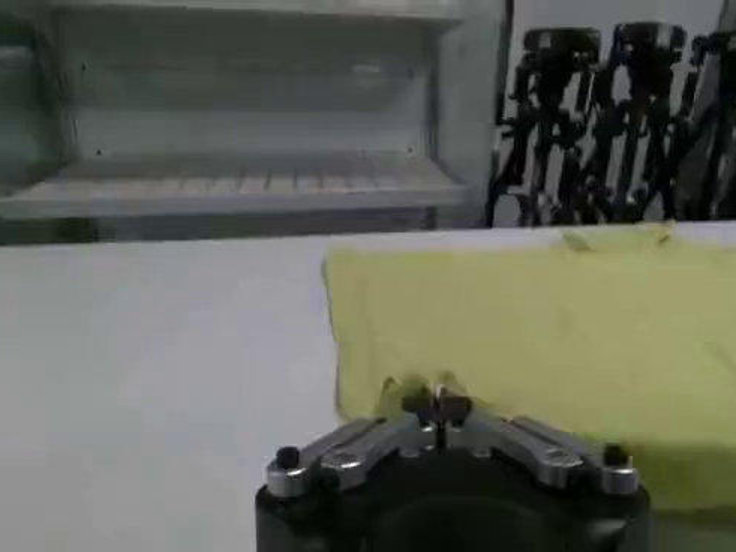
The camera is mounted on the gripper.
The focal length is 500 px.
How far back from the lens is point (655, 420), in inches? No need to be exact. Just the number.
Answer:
11
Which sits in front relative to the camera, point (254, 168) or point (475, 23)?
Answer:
point (475, 23)
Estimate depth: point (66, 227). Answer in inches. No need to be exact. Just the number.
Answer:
52
